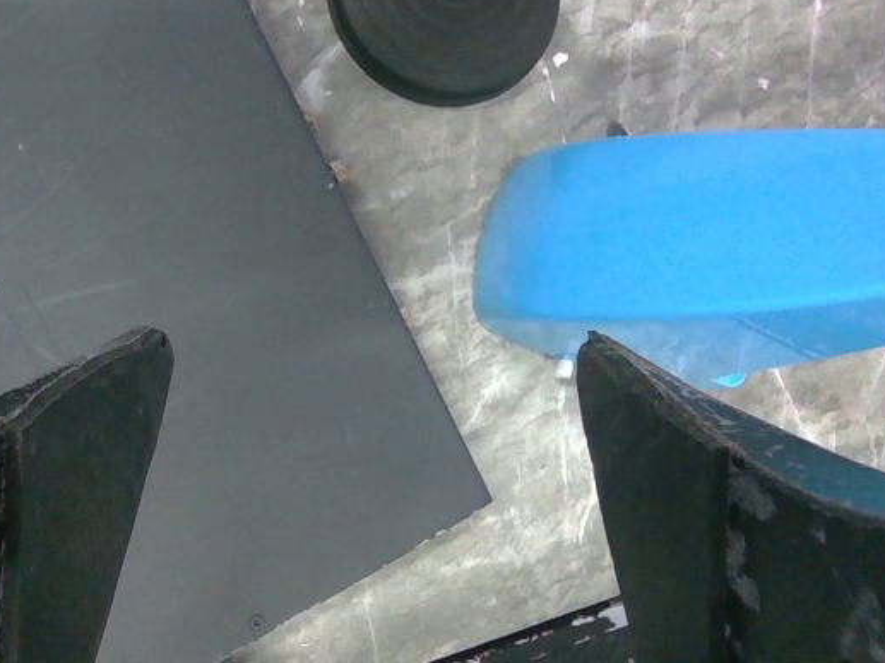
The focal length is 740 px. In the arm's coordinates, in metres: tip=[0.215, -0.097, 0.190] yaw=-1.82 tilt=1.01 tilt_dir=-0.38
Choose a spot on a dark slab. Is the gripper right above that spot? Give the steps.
Dark slab: pixel (0, 167)
Spot straight below the gripper: (309, 339)
Error right in the image ≈ -0.113 m
Error up in the image ≈ 0.060 m
Image right, in the arm's axes = (cos(yaw), sin(yaw)) = (cos(-1.82), sin(-1.82)) = (-0.247, -0.969)
Image up, in the arm's axes = (-sin(yaw), cos(yaw)) = (0.969, -0.247)
Move = error right × image right + error up × image up = -0.113 × (-0.247, -0.969) + 0.060 × (0.969, -0.247) = (0.086, 0.095) m
New position = tip + move = (0.215, -0.097) + (0.086, 0.095) = (0.301, -0.002) m
Distance to move = √(0.086² + 0.095²) = 0.128 m
Lined up (within 0.02 m)? 0.128 ≥ 0.02, so no
